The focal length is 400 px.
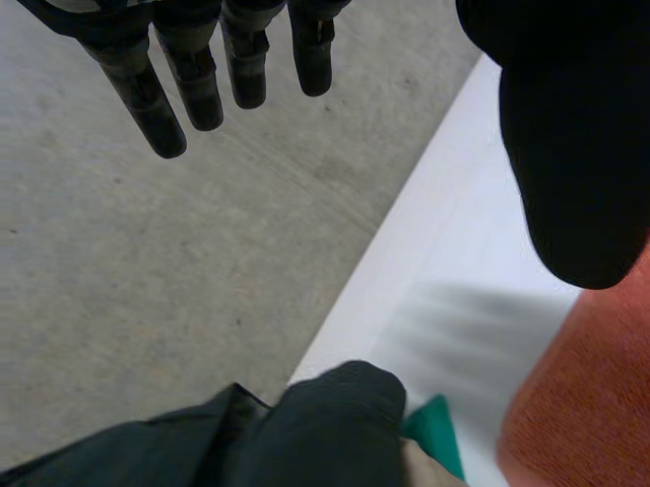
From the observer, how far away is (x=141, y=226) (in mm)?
487

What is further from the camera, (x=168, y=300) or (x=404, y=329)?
(x=168, y=300)

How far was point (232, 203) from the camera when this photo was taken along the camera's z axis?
0.518 m

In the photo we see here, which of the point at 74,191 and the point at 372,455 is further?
the point at 74,191

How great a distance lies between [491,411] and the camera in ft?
0.739

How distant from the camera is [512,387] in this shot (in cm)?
22.3

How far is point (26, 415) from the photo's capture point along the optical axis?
454mm

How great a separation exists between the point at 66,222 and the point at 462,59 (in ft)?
1.966

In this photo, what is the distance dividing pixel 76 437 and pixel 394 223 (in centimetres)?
46.8

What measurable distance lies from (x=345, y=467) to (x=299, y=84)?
1.598 feet

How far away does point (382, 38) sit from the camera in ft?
1.891

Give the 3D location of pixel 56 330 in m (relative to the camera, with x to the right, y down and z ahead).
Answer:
(-0.315, 0.097, 0.461)

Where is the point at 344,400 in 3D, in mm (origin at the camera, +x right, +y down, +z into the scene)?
(10, 80, 208)

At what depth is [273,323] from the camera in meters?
0.535

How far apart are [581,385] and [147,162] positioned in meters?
0.485

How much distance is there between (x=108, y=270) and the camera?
1.563 ft

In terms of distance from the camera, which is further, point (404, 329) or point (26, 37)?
point (26, 37)

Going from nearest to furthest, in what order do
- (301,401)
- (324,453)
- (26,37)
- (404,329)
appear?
(324,453) < (301,401) < (404,329) < (26,37)

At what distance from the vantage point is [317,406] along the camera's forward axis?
209 millimetres

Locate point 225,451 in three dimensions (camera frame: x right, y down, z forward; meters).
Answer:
(-0.063, 0.129, 0.248)

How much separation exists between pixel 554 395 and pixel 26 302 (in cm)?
52.3

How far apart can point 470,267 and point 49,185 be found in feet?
1.531

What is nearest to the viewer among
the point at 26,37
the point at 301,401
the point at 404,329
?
the point at 301,401
